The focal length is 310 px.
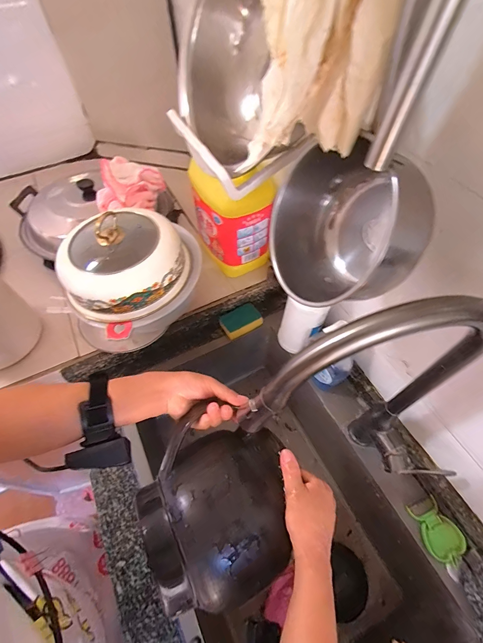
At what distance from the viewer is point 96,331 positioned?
65.1 cm

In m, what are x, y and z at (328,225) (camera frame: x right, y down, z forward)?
(0.108, -0.120, 0.380)

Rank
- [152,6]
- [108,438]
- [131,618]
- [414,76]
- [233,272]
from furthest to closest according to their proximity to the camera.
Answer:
[152,6]
[233,272]
[131,618]
[108,438]
[414,76]

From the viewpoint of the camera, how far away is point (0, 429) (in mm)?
308

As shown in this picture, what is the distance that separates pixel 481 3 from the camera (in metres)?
0.232

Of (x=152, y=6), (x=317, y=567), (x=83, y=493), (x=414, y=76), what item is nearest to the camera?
(x=414, y=76)

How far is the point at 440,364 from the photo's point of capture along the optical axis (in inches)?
13.35

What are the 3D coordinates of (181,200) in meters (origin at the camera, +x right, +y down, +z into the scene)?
(-0.208, -0.416, 1.052)

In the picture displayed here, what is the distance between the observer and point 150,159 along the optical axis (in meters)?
1.009

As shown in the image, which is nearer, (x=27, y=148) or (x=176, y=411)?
(x=176, y=411)

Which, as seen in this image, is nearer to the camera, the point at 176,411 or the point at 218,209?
the point at 176,411

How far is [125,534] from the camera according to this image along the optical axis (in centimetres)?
51.1

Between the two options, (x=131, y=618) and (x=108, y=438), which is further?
(x=131, y=618)

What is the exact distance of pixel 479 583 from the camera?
448mm

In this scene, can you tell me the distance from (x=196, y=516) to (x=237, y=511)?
0.155 feet

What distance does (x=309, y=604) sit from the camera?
30.1 cm

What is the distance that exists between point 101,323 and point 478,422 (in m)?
0.597

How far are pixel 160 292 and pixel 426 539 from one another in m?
0.605

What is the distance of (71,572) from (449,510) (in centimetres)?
64.9

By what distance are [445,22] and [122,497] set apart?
68.6cm

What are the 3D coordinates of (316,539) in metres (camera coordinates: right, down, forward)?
(0.083, 0.240, 0.336)

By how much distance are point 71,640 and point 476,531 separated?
1.883ft

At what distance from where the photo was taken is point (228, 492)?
35.8 centimetres
